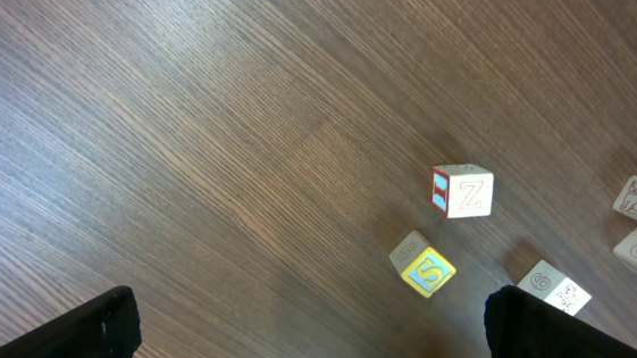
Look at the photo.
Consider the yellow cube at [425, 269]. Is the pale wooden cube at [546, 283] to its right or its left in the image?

right

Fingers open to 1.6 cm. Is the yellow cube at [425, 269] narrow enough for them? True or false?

false

